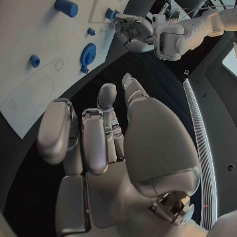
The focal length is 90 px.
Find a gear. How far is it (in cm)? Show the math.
Position in the image: (87, 55)
Opposite edges: (80, 70), (94, 44)
Size in the image = √((94 − 80)² + (70 − 44)²) = 30 px
Physical size ≈ 7.7 cm
Depth = focal length × physical size / size in the image = 90 × 7.7 / 30 = 23.1 cm
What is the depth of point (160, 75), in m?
1.809
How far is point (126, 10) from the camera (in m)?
0.269
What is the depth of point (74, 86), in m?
0.279
